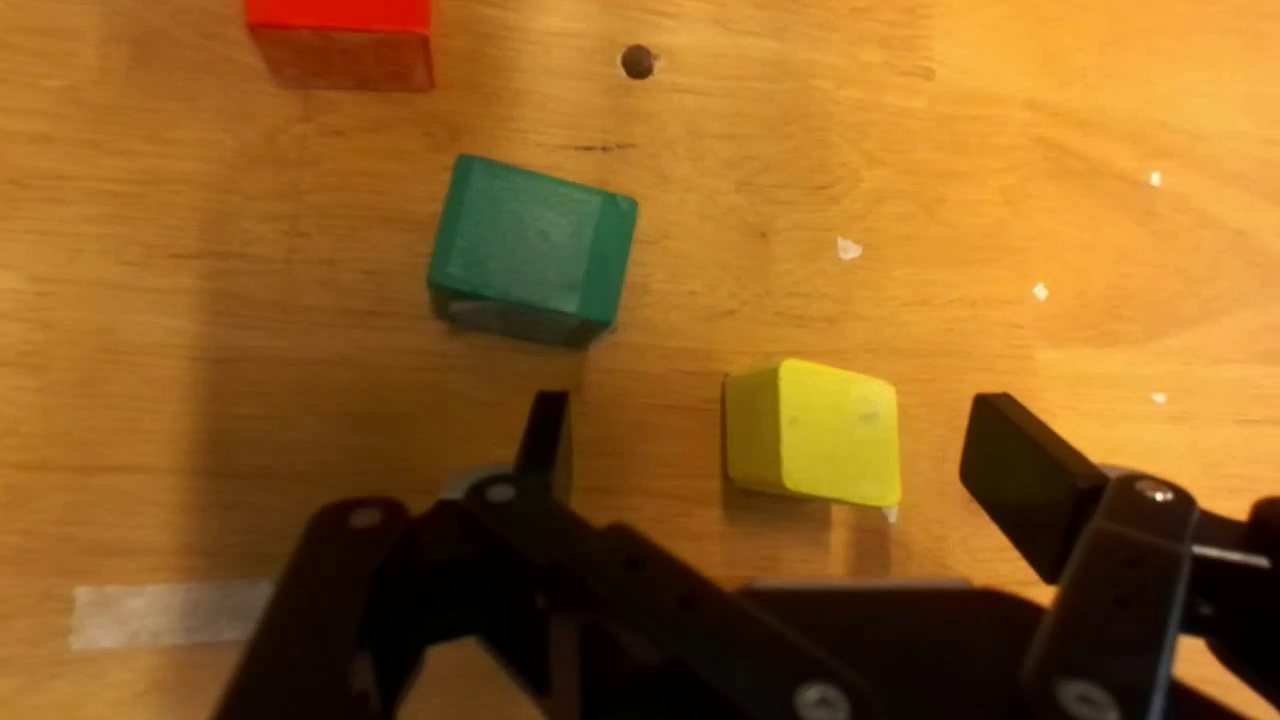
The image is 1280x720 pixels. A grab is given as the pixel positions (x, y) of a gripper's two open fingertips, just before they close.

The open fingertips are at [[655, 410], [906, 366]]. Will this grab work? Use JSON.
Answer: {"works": true}

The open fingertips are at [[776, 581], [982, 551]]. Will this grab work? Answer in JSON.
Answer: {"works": false, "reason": "misses"}

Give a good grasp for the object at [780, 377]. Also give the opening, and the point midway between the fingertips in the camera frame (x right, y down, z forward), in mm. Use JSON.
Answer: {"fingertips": [[665, 447], [911, 437]], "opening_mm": 68, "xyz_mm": [38, 21, 188]}

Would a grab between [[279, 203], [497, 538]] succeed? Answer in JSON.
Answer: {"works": false, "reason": "slips"}

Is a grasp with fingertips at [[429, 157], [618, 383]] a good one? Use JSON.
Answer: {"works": true}

